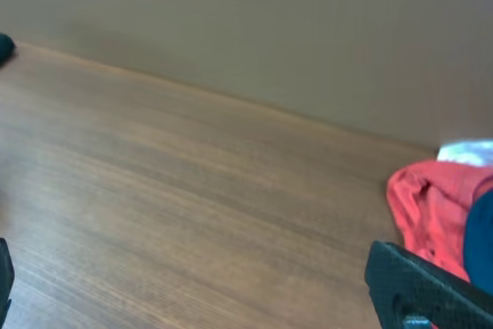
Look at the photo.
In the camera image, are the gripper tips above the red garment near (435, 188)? No.
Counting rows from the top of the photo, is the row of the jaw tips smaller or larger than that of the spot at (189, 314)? Smaller.
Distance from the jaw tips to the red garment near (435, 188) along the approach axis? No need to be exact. 0.30 metres.
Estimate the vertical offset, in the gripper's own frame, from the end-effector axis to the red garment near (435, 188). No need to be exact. 0.18 metres down.
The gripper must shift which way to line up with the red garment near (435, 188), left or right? Right.
